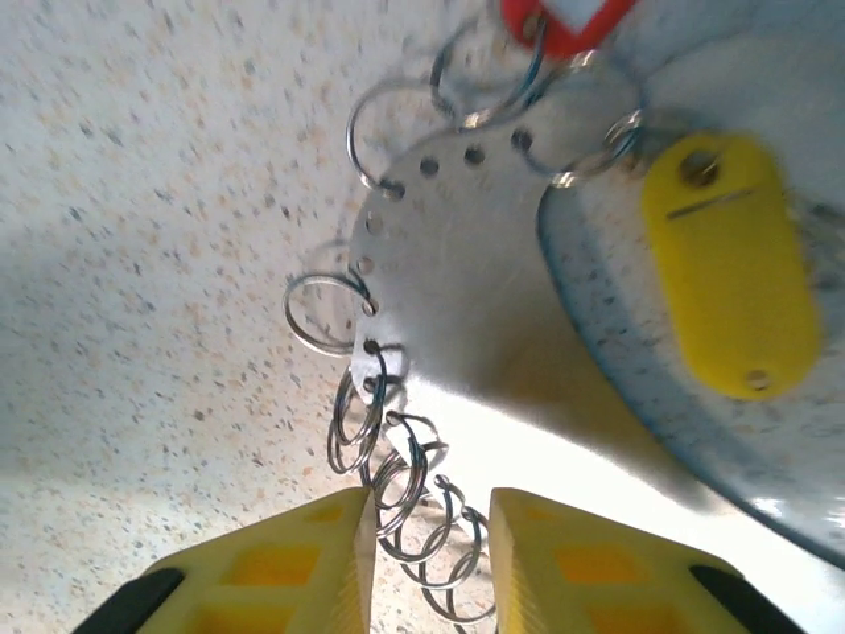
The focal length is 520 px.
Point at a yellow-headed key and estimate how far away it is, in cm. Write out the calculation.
Location: (726, 263)
Opposite edges: (694, 137), (770, 397)
Span in the image = sqrt((770 - 694)^2 + (397 - 137)^2) = 271 px
Physical span ≈ 4.8 cm
Depth = focal length * physical span / span in the image = 520 * 4.8 / 271 = 9.2 cm
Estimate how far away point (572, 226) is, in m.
0.10
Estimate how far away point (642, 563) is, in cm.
6.5
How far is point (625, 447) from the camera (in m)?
0.11
